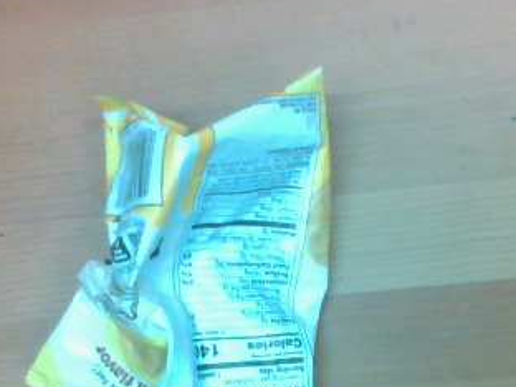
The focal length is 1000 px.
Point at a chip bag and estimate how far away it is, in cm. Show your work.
Location: (181, 348)
Edges: (86, 266), (326, 280)
Size in the image = sqrt((326 - 86)**2 + (280 - 266)**2) = 240 px
Actual size ~ 9.6 cm
Distance from the camera = focal length * actual size / size in the image = 1000 * 9.6 / 240 = 40.0 cm
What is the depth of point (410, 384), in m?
0.424
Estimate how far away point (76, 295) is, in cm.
39.9
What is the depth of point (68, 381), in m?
0.406
